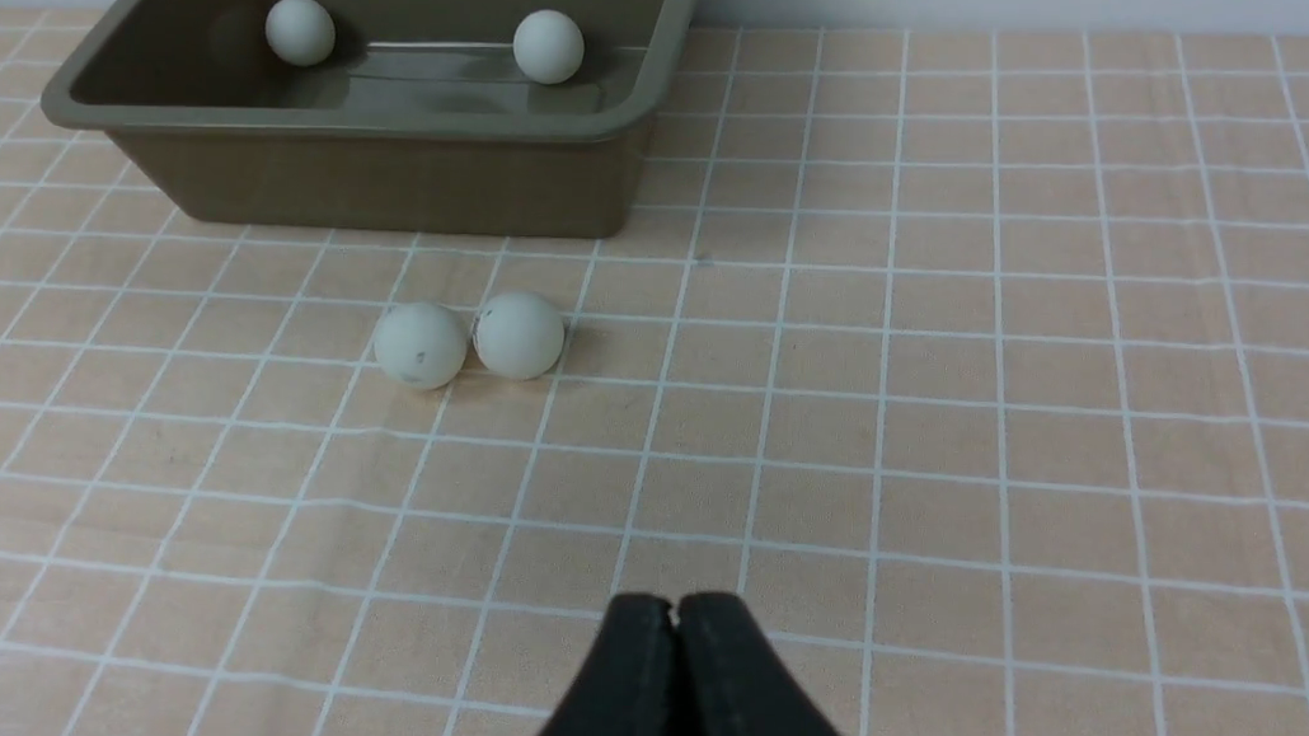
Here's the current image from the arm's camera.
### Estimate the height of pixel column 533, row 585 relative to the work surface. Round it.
0.00 m

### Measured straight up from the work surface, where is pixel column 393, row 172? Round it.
0.05 m

